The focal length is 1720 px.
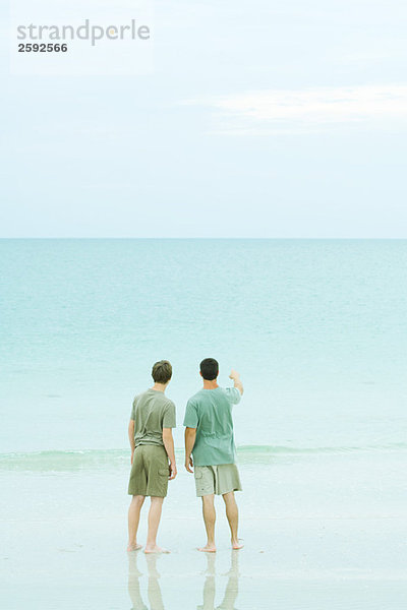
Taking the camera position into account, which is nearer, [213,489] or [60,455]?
[213,489]

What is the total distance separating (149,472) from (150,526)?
57cm

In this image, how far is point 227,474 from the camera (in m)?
12.2

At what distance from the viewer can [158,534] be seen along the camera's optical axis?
14000 mm

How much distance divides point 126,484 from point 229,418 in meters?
6.73

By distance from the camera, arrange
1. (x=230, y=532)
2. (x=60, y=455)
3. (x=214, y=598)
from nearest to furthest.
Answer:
(x=214, y=598)
(x=230, y=532)
(x=60, y=455)

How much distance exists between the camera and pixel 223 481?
12.2 meters

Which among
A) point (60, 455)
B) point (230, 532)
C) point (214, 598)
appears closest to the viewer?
point (214, 598)

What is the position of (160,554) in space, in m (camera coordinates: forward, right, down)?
(12.52, -0.32, 1.82)

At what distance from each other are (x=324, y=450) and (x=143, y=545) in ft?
35.5

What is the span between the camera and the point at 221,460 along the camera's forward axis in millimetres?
12102

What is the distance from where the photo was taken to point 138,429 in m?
12.1

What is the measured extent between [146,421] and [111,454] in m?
11.4

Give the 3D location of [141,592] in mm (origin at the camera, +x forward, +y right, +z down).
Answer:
(10812, -388, 1810)

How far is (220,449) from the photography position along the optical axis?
1208 centimetres

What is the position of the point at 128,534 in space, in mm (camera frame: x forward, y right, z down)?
(13156, -573, 1758)

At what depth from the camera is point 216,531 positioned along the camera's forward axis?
46.4 ft

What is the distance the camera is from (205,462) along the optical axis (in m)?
12.1

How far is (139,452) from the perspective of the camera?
12000 mm

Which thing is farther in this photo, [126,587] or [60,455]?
[60,455]

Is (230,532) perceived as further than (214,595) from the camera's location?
Yes

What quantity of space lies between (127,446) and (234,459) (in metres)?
13.0

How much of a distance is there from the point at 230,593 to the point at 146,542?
2.68 m
